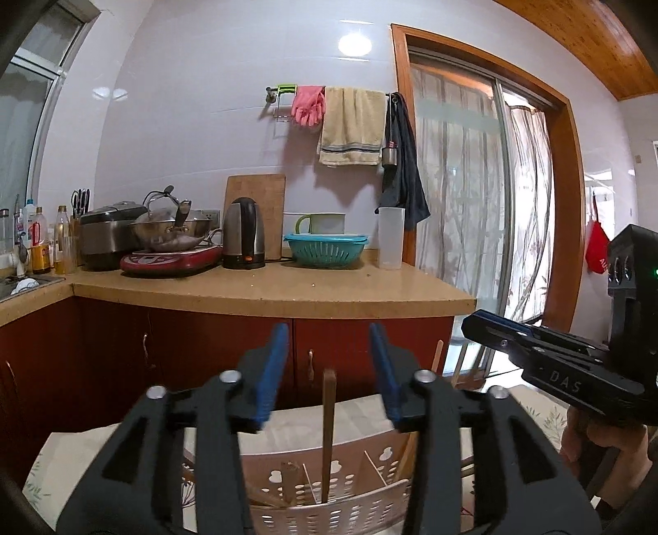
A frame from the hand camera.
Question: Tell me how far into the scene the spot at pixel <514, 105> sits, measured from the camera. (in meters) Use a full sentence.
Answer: The z-distance from the camera to the spot at pixel <514, 105> is 1.183 meters.

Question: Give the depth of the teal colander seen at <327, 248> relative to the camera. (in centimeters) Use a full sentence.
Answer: Along the camera's viewing axis, the teal colander seen at <327, 248> is 78.0 centimeters out.

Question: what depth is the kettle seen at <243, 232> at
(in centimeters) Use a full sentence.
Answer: The kettle seen at <243, 232> appears at a camera distance of 74.6 centimeters.

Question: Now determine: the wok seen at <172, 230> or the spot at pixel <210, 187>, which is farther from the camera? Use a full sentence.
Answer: Looking at the wok seen at <172, 230> and the spot at pixel <210, 187>, the one further back is the spot at pixel <210, 187>.

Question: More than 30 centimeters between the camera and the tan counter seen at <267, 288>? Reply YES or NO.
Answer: YES

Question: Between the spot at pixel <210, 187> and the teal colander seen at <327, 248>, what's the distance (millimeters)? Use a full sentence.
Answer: The Euclidean distance from the spot at pixel <210, 187> to the teal colander seen at <327, 248> measures 617 millimeters.

